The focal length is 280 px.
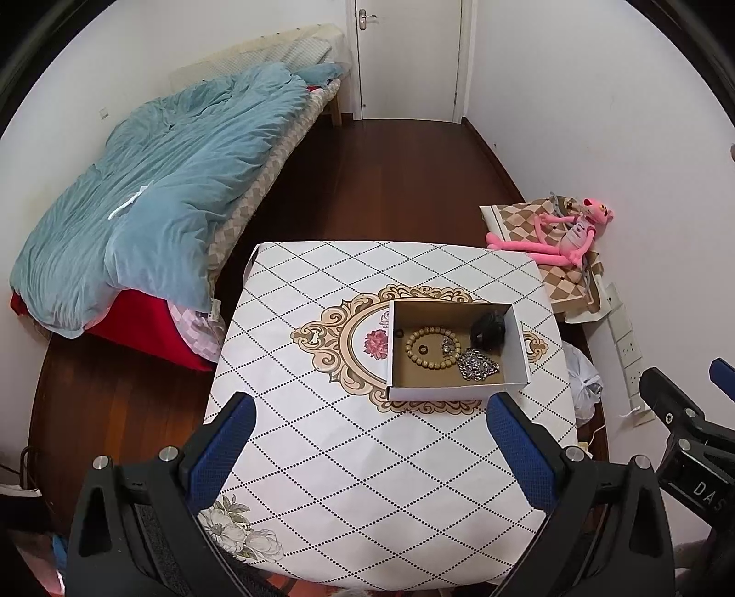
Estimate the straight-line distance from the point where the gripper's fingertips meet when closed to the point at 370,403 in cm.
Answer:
25.8

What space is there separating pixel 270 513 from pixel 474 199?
153.1cm

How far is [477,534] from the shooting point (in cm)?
26.0

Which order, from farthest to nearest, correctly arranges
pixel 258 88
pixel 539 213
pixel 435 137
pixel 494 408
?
pixel 435 137, pixel 258 88, pixel 539 213, pixel 494 408

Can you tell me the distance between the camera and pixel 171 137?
34.92 inches

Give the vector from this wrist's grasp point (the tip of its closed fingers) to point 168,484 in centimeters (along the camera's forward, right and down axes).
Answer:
(-7.9, -5.5, 1.2)

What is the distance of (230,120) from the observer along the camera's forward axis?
2.376 ft

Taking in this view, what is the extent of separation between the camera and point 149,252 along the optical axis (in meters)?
0.396

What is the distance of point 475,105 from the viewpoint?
165.7 cm

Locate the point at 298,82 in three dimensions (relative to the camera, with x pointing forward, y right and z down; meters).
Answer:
(1.072, -0.370, -1.195)

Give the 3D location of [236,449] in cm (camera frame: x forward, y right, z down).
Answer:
(8.9, -5.0, 5.2)

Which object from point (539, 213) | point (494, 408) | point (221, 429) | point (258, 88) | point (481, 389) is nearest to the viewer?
point (221, 429)

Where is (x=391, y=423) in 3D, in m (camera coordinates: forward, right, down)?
(0.355, 0.030, 0.149)

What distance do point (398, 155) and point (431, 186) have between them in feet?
1.362

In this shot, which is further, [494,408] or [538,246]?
[538,246]

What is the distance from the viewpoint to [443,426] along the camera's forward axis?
0.349 metres

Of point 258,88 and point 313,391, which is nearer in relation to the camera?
point 313,391

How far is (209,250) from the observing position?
545 mm

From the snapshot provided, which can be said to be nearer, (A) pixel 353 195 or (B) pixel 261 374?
(B) pixel 261 374

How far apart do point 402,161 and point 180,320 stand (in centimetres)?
156.0

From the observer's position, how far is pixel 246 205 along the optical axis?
0.666 m

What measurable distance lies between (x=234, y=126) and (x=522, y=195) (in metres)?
1.355

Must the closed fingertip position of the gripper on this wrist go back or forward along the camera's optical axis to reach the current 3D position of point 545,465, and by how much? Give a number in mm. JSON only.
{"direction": "back", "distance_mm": 66}

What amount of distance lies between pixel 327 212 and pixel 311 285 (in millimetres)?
928

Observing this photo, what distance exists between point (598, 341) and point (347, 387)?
2.806 feet

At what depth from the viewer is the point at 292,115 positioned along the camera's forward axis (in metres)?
0.880

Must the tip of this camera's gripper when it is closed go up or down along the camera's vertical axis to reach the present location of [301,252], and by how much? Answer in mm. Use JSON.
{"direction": "up", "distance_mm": 150}
